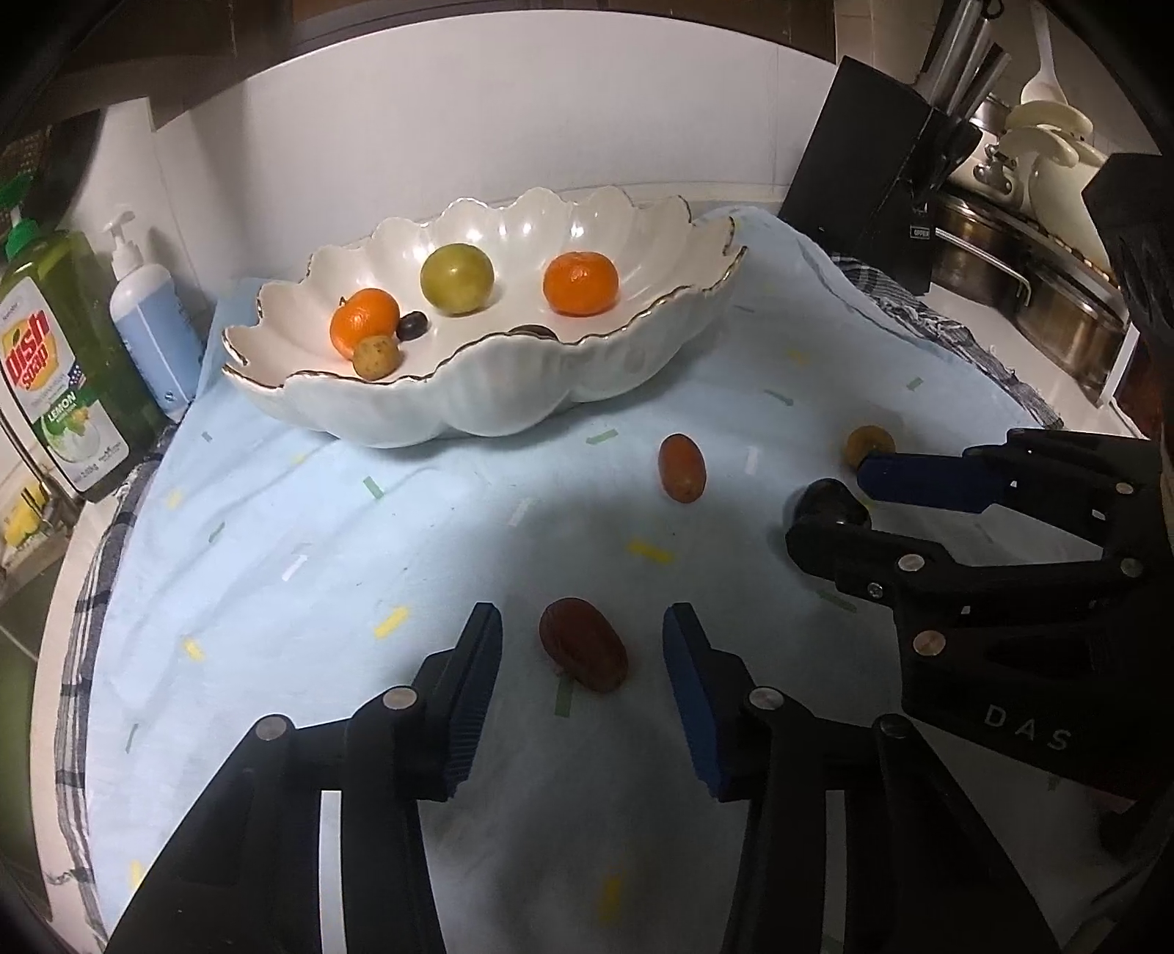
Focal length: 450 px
To end up at the white scalloped bowl at (x=505, y=382), should the plum at (x=833, y=502) be nudged left or right?
left
Which way, up or down in the image, would the dark red date at (x=584, y=644) have to slide to end up at the tan round fruit at (x=868, y=443)?
up
For the orange-red date at (x=679, y=467) to reach the location of the tan round fruit at (x=868, y=443), what distances along the camera's left/right, up/down and forward/back are needed?
right by 8.5 centimeters, up by 1.2 centimeters, back by 0.3 centimeters
Estimate the width of the orange-red date at (x=679, y=467): is it below 3 centimeters? True or false?
true
left or right: which way does the orange-red date at (x=679, y=467) go to reach the black knife block at (x=880, y=176)?
right
In this photo, with respect to the dark red date at (x=584, y=644), does the black knife block at (x=880, y=176) appear left or right?
right
